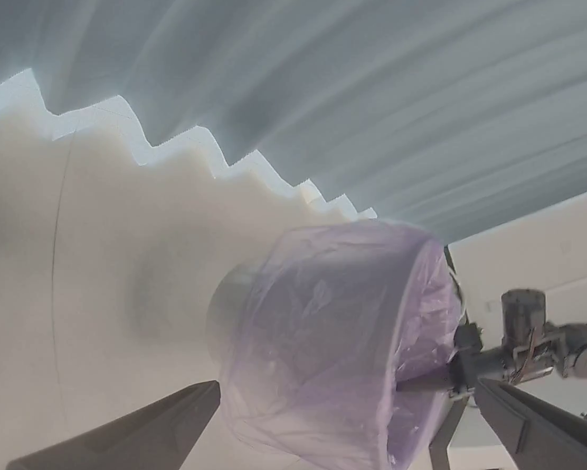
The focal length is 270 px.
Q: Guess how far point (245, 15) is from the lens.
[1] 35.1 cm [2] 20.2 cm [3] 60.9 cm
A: 1
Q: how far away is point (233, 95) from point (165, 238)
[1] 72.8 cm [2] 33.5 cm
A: 2
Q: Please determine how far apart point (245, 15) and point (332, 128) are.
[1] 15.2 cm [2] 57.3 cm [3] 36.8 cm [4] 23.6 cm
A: 3
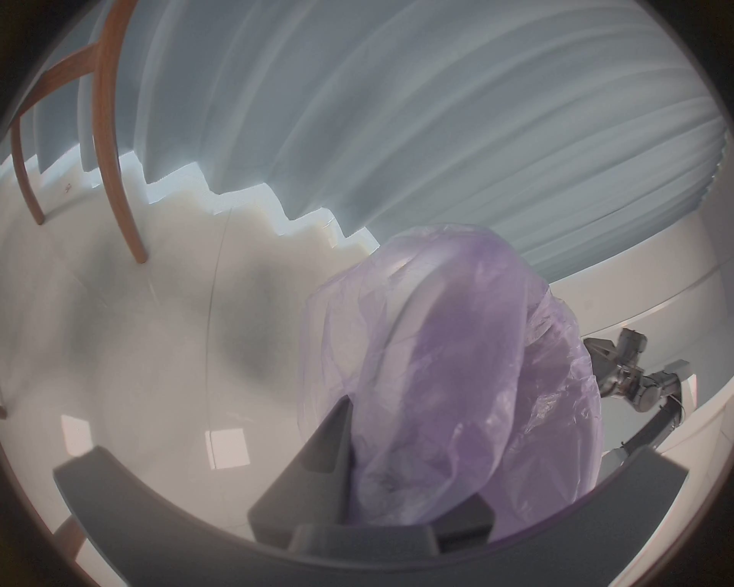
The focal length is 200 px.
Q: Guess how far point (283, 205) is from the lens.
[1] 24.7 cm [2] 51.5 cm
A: 2
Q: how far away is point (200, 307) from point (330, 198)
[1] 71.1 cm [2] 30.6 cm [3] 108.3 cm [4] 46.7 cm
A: 4
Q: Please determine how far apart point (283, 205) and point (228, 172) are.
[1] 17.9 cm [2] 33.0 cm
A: 1
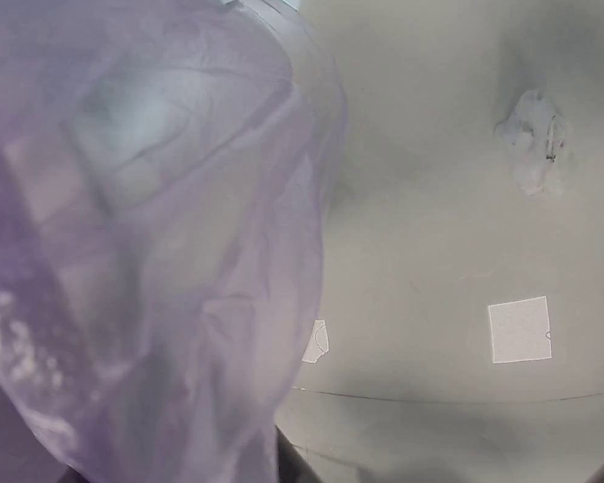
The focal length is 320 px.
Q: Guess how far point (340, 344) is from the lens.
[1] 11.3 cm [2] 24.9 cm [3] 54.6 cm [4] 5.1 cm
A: 3
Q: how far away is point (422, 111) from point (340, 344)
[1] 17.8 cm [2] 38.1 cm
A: 2
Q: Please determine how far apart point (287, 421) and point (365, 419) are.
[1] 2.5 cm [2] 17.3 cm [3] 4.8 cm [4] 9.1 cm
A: 2
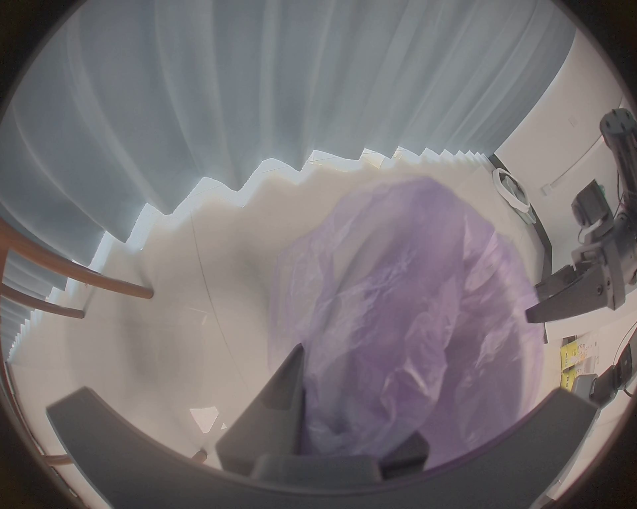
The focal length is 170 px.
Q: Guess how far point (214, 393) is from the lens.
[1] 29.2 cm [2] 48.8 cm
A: 1
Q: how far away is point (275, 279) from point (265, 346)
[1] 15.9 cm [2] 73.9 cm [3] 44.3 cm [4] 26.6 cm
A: 1
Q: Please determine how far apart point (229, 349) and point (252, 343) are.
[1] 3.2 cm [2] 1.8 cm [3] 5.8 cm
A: 3
